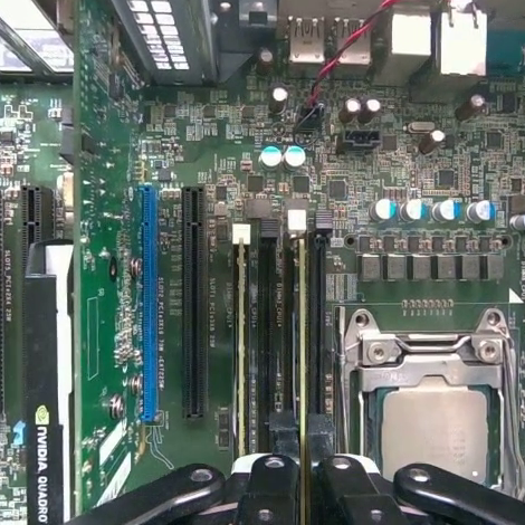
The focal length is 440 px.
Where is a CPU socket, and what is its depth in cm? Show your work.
Location: (435, 418)
Opposite edges: (343, 402), (517, 402)
Apparent size = 517 - 343 = 174 px
True size ≈ 7.4 cm
Distance = focal length · true size / apparent size = 440 · 7.4 / 174 = 18.7 cm
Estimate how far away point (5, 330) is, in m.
0.175
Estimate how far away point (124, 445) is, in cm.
14.3
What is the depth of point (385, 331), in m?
0.183
